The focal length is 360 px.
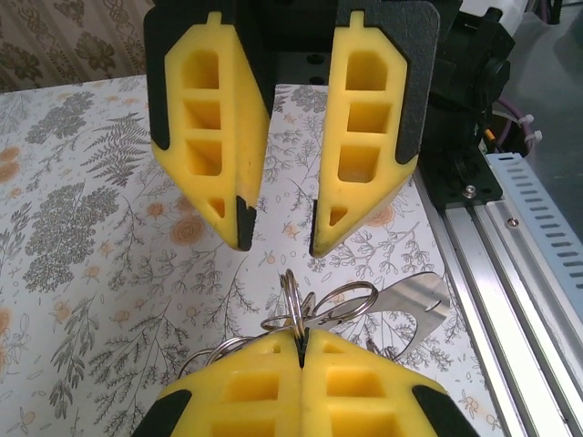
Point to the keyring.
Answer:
[293,295]

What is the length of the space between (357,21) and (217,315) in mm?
286

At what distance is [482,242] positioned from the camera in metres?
0.35

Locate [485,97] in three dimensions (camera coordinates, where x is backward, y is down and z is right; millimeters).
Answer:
(-320, -110, 174)

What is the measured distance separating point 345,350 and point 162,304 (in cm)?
29.8

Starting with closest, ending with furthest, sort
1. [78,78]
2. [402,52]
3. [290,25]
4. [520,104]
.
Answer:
[402,52]
[290,25]
[520,104]
[78,78]

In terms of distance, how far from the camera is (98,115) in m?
0.54

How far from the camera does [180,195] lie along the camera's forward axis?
1.383ft

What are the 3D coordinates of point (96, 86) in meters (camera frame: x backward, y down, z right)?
(-0.598, -0.226, -0.338)

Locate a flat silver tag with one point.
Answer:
[414, 301]

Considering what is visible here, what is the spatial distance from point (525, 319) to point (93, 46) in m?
0.75

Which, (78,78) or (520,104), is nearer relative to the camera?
(520,104)

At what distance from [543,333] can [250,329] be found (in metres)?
0.24

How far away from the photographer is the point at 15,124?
0.55m

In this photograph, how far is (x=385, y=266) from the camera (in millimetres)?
338

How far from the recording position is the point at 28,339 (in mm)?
329

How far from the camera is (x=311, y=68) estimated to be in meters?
0.14

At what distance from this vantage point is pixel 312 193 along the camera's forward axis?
0.40 meters

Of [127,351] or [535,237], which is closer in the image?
[127,351]
